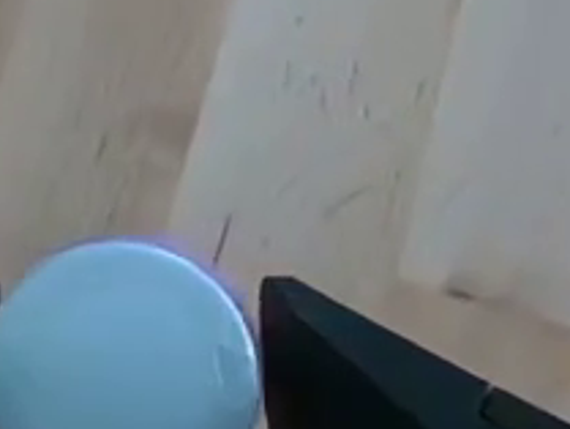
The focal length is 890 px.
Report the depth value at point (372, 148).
I'd say 19.1 cm.
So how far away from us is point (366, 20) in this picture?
Around 19.5 cm.
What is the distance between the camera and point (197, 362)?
The depth is 8.8 cm.
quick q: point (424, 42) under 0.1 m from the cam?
no
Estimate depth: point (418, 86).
I'd say 19.4 cm.
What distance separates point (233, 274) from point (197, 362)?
Approximately 9.6 cm.
